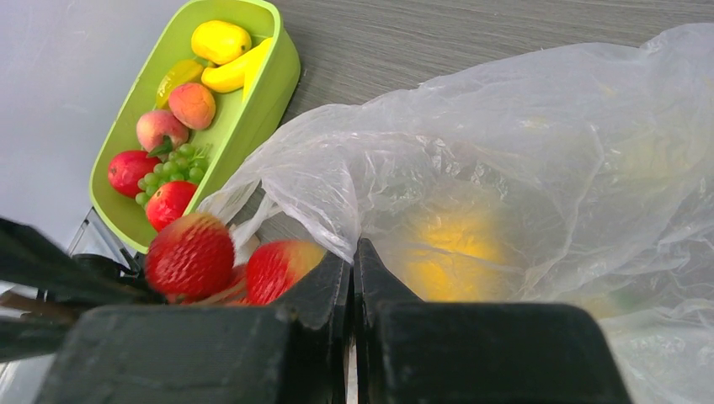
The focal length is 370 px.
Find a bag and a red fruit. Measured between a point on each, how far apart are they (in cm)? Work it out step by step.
Bag: pixel (519, 174), depth ≈ 23.8 cm
Red fruit: pixel (130, 164), depth ≈ 53.5 cm
Offset across the image ≈ 44.5 cm
Depth offset = 53.5 − 23.8 = 29.7 cm
Total distance = √(offset across the image² + depth offset²) = √(44.5² + 29.7²) = 53.5 cm
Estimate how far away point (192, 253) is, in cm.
15.5
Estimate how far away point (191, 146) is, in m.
0.546
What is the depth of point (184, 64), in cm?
57.5
